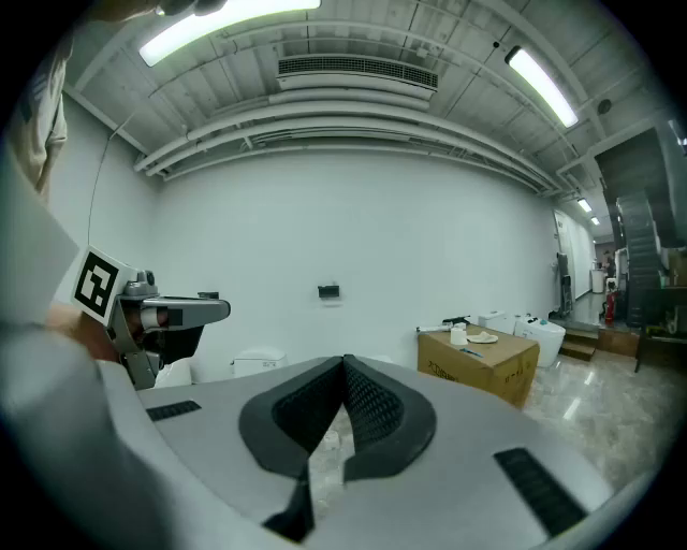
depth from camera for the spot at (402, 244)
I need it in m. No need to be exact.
1.4 metres.
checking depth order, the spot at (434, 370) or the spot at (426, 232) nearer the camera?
The spot at (434, 370).
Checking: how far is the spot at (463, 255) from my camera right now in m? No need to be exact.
1.5 metres.
